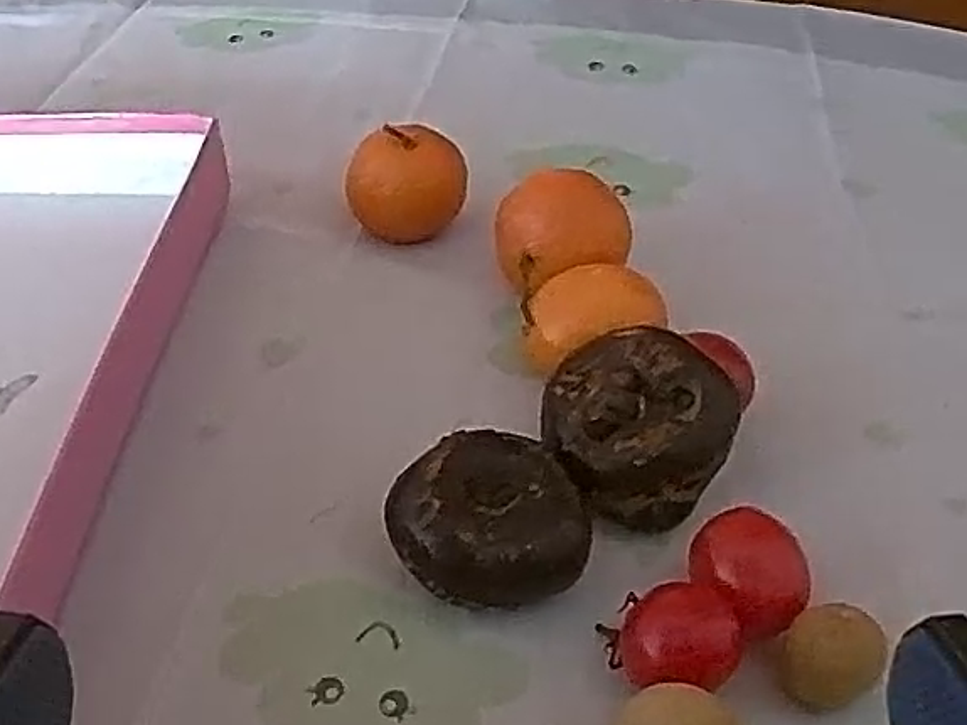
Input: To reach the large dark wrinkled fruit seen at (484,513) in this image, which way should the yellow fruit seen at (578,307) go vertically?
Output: Down.
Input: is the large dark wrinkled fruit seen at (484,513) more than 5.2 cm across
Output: No.
